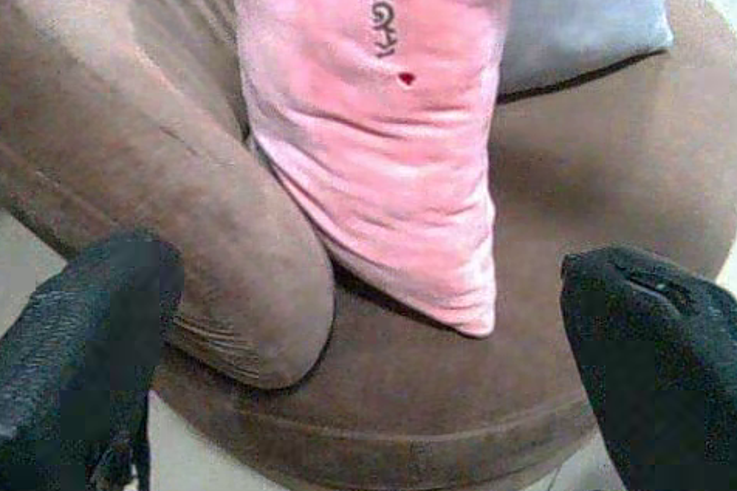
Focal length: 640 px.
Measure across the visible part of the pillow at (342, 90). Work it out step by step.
Real size ~ 18.4 cm
Edges: (243, 90), (496, 90)
Apparent size = 496 - 243 = 253 px
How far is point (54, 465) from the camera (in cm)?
6.2
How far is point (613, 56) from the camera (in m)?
0.60
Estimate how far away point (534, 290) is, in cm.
52.3
